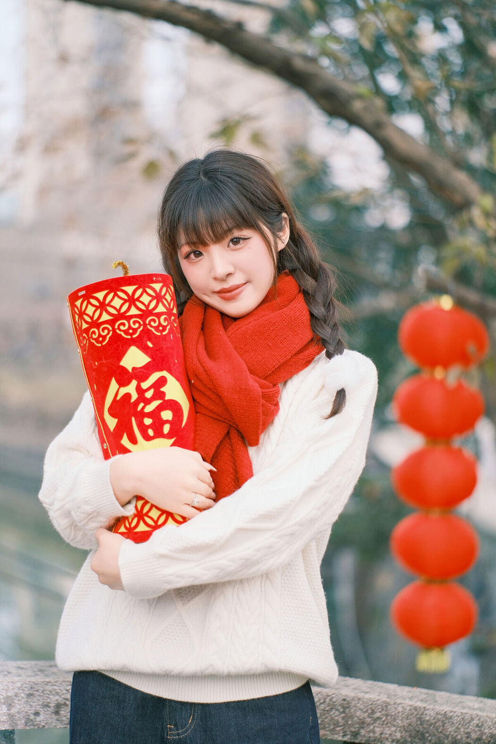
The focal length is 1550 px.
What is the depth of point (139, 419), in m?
2.032
